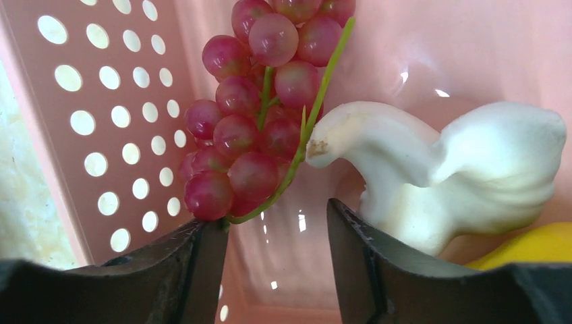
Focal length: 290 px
**Measured from the gripper's fingertips, which is farther: the white vegetable located at <459, 175> or the yellow fruit located at <533, 246>?**
The yellow fruit.

**If the pink basket located at <101, 101> had to go to where the yellow fruit located at <533, 246> is, what would the move be in the camera's left/right, up/down and forward/back directions?**
Right: 15.3 cm, down: 5.1 cm, back: 0.6 cm.

